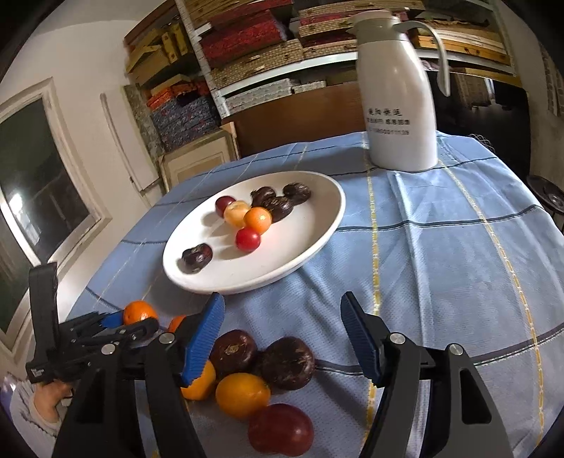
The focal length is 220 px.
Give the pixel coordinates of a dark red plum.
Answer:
(280, 428)

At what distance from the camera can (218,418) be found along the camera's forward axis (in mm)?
124

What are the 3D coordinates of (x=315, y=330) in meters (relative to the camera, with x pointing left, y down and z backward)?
(-0.027, 0.076, -0.170)

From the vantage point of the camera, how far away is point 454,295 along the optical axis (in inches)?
5.61

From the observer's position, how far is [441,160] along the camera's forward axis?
31.7 cm

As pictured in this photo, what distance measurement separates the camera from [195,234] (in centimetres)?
33.4

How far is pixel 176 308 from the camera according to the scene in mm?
237

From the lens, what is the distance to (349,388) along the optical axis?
0.12 m

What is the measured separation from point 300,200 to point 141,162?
1.46 m

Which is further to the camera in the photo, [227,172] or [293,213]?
[227,172]

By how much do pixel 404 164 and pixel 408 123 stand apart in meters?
0.07

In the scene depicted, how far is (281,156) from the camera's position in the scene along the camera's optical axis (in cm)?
55.6

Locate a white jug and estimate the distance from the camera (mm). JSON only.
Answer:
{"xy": [400, 95], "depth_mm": 246}

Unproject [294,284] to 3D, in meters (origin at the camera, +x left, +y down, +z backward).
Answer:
(-0.011, 0.044, -0.214)

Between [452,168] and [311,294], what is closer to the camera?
[311,294]

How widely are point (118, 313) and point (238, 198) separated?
0.27m

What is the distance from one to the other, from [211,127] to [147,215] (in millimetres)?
957

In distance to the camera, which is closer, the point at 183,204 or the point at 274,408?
the point at 274,408

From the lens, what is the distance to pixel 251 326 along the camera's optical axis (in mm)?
190
